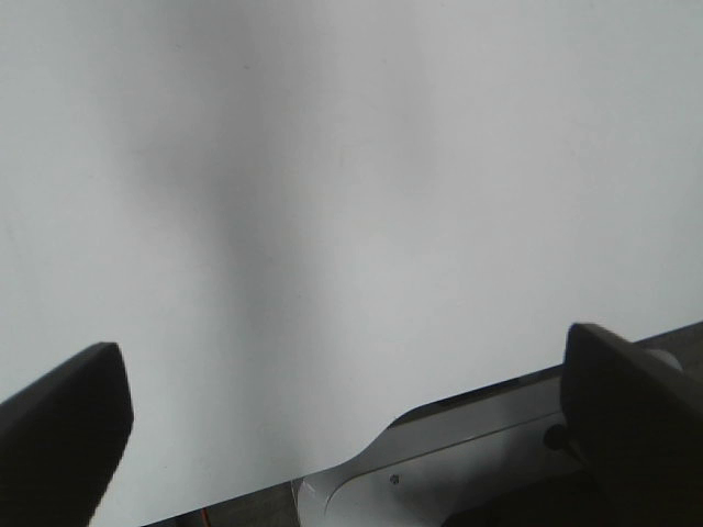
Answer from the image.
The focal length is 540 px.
What is the depth value of pixel x=164, y=411 (cm)? Digits only.

31.8

What is the distance between the camera and pixel x=148, y=194 (cm)? Digits only.

28.2

Pixel x=417, y=501 — depth (cm)? Digits only.

38.0

From the camera, how far is pixel x=455, y=191 (cm)? Digits only.

32.5

